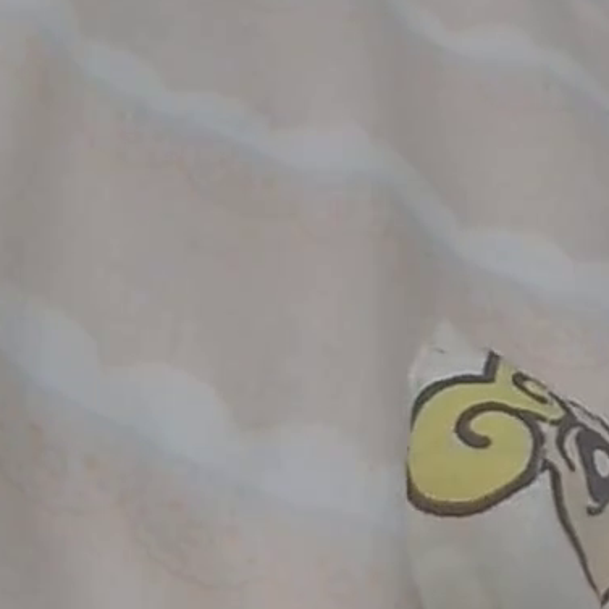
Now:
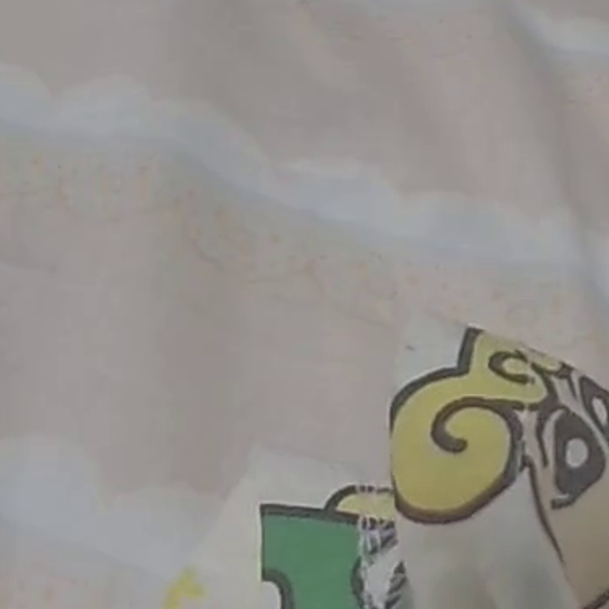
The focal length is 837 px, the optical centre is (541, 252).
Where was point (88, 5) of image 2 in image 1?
out of view
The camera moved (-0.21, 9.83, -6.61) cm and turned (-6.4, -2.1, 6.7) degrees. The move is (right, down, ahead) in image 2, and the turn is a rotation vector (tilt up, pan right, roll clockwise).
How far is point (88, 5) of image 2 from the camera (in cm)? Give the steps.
Same point in image 1: out of view, so can't triangulate
Depth by eye ≈ 18.3 cm
